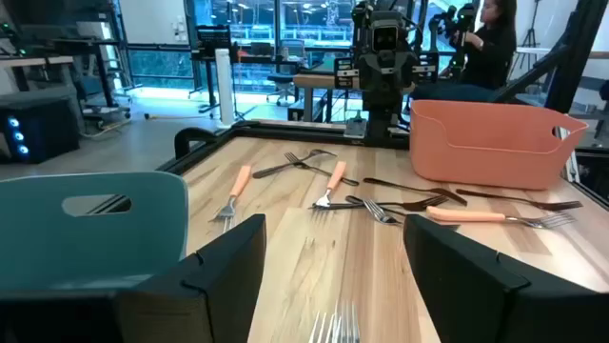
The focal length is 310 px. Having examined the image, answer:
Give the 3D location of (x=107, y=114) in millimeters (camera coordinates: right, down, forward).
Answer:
(-2188, -650, 3331)

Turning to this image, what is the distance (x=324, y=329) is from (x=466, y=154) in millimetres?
388

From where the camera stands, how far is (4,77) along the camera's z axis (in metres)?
2.595

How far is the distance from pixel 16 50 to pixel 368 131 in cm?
332.2

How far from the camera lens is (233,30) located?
3.852m

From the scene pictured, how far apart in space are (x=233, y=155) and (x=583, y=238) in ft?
1.984

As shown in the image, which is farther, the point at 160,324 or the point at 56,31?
the point at 56,31

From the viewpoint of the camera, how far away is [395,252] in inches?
14.96

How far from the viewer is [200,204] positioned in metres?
0.477

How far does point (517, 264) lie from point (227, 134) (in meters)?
0.748

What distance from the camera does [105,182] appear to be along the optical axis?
28.4 cm

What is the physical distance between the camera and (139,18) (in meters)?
4.111

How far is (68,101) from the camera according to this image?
2.700 metres

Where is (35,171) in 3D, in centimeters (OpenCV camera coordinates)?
(-207.9, -1.8, 232.8)

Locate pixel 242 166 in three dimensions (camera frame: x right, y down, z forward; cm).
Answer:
(-13.2, -1.6, 62.4)

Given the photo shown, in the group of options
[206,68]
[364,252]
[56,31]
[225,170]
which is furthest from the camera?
[206,68]

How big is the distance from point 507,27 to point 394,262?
253.5 centimetres

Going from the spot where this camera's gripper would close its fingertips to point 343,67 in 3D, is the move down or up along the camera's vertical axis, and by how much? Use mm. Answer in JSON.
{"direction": "up", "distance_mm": 222}

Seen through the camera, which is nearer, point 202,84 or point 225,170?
point 225,170

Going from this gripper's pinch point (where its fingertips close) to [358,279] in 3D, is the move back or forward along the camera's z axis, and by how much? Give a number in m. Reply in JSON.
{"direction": "forward", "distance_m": 0.227}

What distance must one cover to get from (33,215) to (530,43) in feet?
16.708

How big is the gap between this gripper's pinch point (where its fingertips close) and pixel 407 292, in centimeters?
25.4

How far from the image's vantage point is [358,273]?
34.5 centimetres

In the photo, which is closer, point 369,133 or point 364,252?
point 364,252

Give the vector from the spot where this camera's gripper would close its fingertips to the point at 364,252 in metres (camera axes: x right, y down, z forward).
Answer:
(0.061, 0.078, 0.272)

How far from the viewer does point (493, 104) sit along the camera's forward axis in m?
0.644

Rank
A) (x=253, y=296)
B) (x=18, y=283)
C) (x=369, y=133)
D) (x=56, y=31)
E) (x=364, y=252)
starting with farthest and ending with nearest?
(x=56, y=31) > (x=369, y=133) > (x=364, y=252) > (x=18, y=283) > (x=253, y=296)
